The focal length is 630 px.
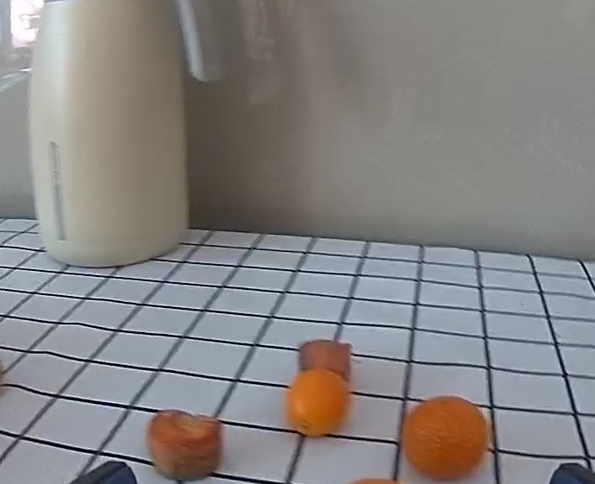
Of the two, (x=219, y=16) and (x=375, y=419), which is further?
(x=219, y=16)

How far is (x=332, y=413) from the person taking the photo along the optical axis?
30.0 centimetres

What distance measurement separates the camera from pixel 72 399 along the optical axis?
0.338 meters

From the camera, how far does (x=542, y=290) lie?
0.474 metres

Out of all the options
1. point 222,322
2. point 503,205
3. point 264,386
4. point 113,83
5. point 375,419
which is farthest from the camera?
point 503,205

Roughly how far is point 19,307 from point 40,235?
4.31 inches

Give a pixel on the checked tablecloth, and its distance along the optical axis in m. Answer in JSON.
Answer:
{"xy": [535, 334], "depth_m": 0.409}

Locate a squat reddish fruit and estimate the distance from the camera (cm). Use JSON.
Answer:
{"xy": [185, 443], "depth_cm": 27.1}

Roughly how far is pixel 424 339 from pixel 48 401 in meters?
0.234

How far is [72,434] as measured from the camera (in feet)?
1.009

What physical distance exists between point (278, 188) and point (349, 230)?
7.8 centimetres

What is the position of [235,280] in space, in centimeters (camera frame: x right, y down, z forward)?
(-4.7, 2.9, 49.3)

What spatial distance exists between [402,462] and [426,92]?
0.360 m

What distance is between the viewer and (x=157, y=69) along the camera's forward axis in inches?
19.25

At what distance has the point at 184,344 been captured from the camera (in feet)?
1.307

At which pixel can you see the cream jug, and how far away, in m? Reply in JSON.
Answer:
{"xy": [108, 101], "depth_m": 0.475}

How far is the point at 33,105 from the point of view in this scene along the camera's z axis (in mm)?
498

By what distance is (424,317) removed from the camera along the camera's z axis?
43.3 centimetres

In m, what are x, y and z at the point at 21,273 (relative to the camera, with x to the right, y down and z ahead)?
(-0.233, 0.021, 0.509)

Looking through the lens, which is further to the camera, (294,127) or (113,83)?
(294,127)
